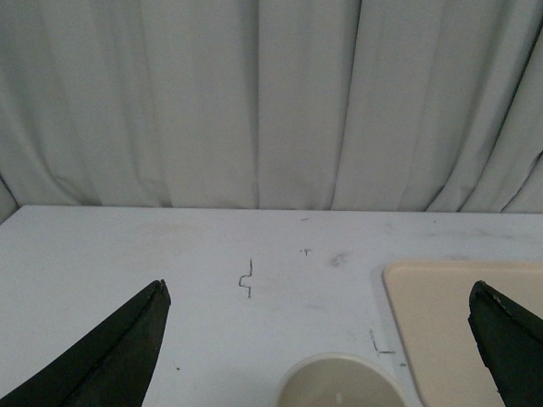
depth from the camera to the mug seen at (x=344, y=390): 0.300 m
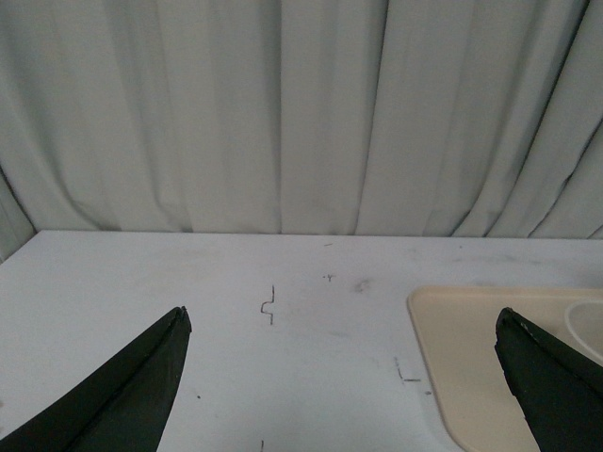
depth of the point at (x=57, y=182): 0.553 m
